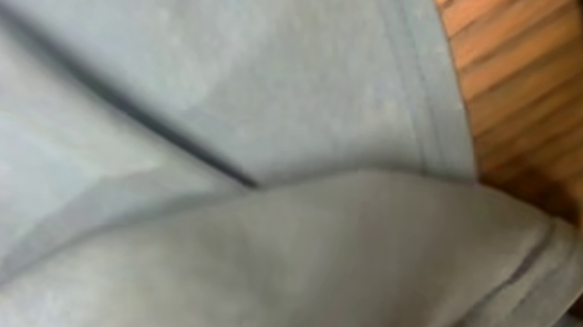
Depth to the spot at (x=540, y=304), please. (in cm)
Roughly 15.3 cm.
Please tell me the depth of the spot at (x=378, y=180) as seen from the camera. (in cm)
Roughly 16.8 cm.
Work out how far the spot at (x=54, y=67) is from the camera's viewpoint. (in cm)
Roughly 19.4 cm.
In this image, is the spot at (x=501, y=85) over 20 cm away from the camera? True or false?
False.
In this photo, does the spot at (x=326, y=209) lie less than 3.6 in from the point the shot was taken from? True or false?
False.
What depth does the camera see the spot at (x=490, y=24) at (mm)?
Roughly 151 mm.
